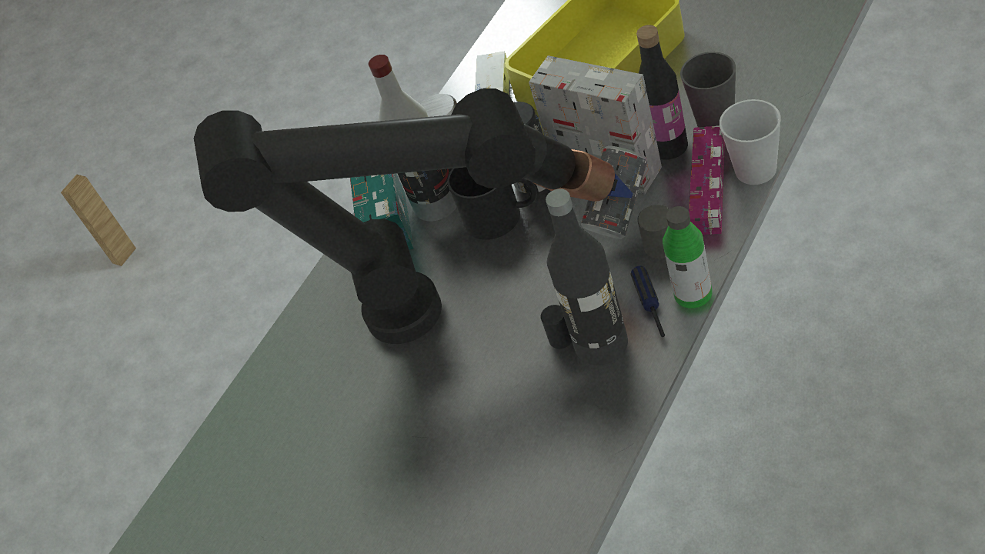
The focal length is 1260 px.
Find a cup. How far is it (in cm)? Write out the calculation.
Position in the image: (707, 78)
Endpoints: (707, 52), (707, 125)
Span in pixels = 125 - 52 = 73 px
Physical span: about 11.1 cm
Distance from the camera = focal length * physical span / span in pixels = 1260 * 11.1 / 73 = 191.6 cm
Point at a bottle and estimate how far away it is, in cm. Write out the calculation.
Position in the image: (584, 286)
Endpoints: (554, 285), (608, 267)
Span in pixels = sqrt((608 - 554)^2 + (285 - 267)^2) = 57 px
Physical span: about 7.3 cm
Distance from the camera = focal length * physical span / span in pixels = 1260 * 7.3 / 57 = 161.4 cm
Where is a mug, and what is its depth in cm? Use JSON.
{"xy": [486, 208], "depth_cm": 187.9}
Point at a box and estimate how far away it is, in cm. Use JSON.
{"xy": [707, 179], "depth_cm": 185.0}
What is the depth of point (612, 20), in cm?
218.5
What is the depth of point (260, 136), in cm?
157.1
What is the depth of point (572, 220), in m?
1.55
